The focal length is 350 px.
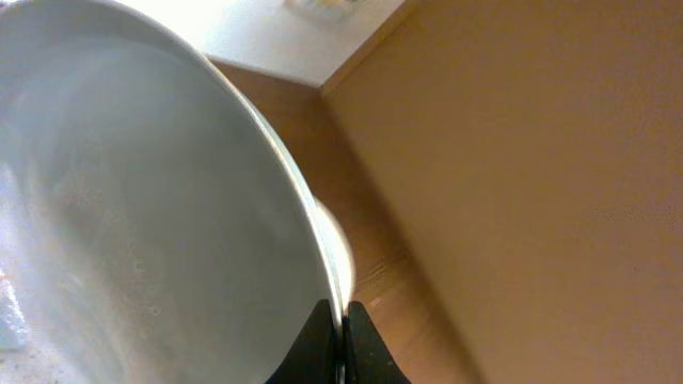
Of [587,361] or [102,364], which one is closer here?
[102,364]

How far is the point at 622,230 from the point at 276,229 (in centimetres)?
61.5

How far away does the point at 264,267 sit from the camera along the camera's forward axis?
104 millimetres

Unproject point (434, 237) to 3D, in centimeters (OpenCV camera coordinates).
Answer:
(18.8, 9.0, 67.4)

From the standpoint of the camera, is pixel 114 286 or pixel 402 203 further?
pixel 402 203

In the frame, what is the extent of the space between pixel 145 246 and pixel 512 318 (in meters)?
0.65

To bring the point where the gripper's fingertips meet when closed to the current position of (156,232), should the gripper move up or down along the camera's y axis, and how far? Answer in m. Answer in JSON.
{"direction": "up", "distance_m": 0.021}

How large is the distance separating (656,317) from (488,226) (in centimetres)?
25.9

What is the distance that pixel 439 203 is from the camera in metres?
0.67

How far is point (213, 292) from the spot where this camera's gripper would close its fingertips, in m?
0.04

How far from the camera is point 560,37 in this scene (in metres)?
0.55

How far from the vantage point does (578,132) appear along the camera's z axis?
0.54 metres

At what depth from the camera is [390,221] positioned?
68.9cm

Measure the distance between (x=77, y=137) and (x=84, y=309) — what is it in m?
0.07

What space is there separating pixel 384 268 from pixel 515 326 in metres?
0.26

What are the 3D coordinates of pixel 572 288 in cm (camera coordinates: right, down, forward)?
(38.0, 15.8, 55.6)

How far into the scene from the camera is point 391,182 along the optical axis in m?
0.72

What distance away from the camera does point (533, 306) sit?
588mm

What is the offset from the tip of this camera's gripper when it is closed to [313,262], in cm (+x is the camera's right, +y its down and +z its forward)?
(-0.7, -1.5, 0.3)

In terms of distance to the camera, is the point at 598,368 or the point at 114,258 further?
the point at 598,368

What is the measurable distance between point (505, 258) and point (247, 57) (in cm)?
57.1

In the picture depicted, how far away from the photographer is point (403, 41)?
2.246ft

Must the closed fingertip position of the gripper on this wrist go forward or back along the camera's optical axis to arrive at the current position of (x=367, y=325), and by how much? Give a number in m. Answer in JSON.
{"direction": "back", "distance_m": 0.018}

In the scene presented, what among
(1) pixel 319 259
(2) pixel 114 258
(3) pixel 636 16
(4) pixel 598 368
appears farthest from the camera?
(4) pixel 598 368

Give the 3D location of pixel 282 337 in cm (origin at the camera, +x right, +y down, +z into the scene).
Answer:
(-1.7, 4.6, 10.8)

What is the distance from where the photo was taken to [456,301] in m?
0.66

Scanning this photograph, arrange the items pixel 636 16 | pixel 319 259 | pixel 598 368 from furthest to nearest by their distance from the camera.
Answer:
pixel 598 368 > pixel 636 16 > pixel 319 259
